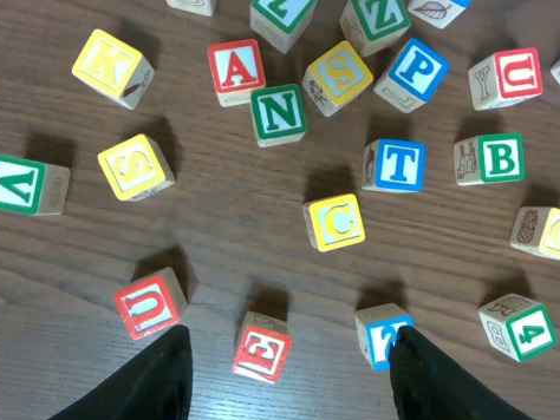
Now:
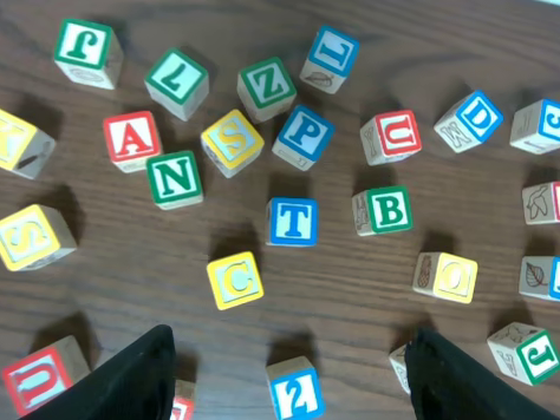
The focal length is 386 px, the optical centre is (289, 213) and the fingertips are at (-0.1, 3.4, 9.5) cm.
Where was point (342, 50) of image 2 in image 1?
out of view
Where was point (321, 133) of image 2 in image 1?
[435, 71]
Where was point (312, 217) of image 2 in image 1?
[419, 162]
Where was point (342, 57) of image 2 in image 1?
out of view
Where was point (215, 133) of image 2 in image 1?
[322, 66]
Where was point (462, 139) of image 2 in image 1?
out of view
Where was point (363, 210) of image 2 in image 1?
[470, 157]
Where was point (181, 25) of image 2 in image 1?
out of view
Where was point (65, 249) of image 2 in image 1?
[167, 182]
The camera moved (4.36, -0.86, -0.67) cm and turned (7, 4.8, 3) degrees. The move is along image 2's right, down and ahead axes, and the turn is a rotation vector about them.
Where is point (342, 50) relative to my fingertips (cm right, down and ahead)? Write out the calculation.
Match in image 1: out of view, so can't triangulate
Estimated depth: about 26.6 cm
Right of the camera = (x - centre x) * depth / focal length = (342 - 289) * 26.6 / 386 = 3.7 cm
Down from the camera = (y - centre y) * depth / focal length = (50 - 213) * 26.6 / 386 = -11.2 cm
Offset = (right, down, depth) - fingertips = (3.7, -11.2, 26.6) - (-0.1, 3.4, 9.5) = (3.8, -14.6, 17.1) cm
If I closed now, would that point be between the fingertips? no
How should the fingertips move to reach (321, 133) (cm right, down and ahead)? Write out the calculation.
Match in image 1: (435, 71)
Lens distortion: small
With the camera's turn undone = (435, 71) rotated by (-7, -4.8, -3) degrees = (389, 119)
Parallax in x = 389 - 321 = 68 px
Pixels from centre = 389 - 289 = 100 px
Depth = (focal length * move right - pixels from centre * move ahead) / parallax = (386 * 4.36 - 100 * (-0.67)) / 68 = (1682.96 - (-67)) / 68 = 1749.96 / 68 = 25.7 cm
Right of the camera = (x - centre x) * depth / focal length = (321 - 289) * 25.7 / 386 = 2.1 cm
Down from the camera = (y - centre y) * depth / focal length = (133 - 213) * 25.7 / 386 = -5.3 cm
Offset = (right, down, depth) - fingertips = (2.1, -5.3, 25.7) - (-0.1, 3.4, 9.5) = (2.2, -8.7, 16.2) cm
If I closed now, would that point be between the fingertips? no
